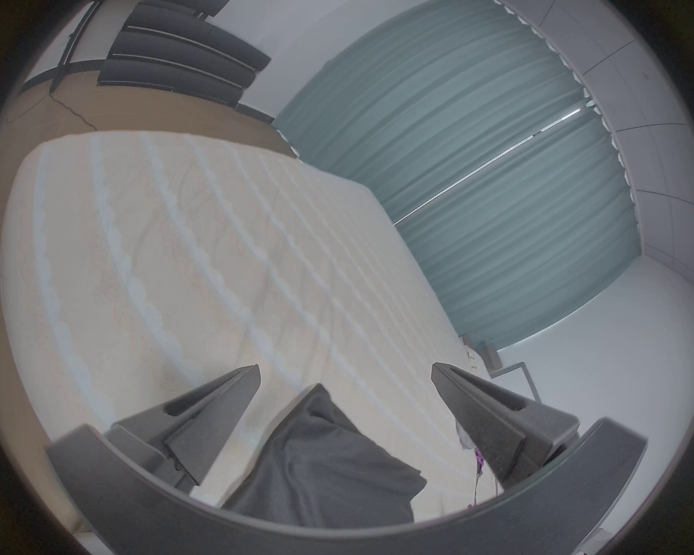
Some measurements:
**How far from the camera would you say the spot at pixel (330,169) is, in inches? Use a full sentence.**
The spot at pixel (330,169) has a depth from the camera of 61.6 in.

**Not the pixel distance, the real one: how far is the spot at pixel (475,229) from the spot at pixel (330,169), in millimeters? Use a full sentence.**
A straight line from the spot at pixel (475,229) to the spot at pixel (330,169) would be 1358 mm long.

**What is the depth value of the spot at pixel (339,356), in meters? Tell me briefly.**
The spot at pixel (339,356) sits 0.265 m from the camera.

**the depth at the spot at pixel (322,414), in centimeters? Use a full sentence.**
Looking through the camera, the spot at pixel (322,414) is about 17.9 cm away.

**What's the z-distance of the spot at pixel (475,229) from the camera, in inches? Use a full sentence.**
Measured from the camera, the spot at pixel (475,229) is 52.2 in away.

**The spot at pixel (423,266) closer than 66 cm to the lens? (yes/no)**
no

